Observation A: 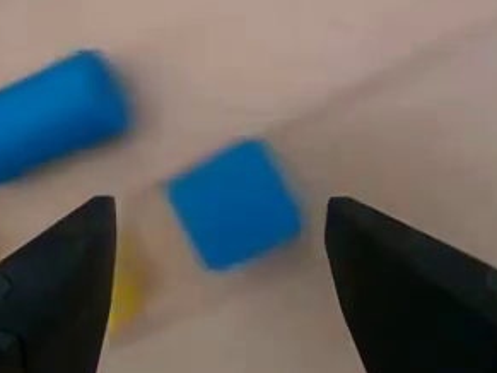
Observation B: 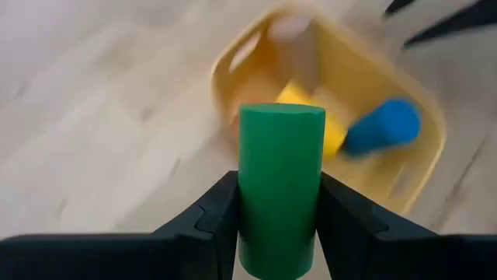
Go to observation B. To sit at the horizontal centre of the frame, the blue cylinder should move left.
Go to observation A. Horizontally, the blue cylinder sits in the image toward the left.
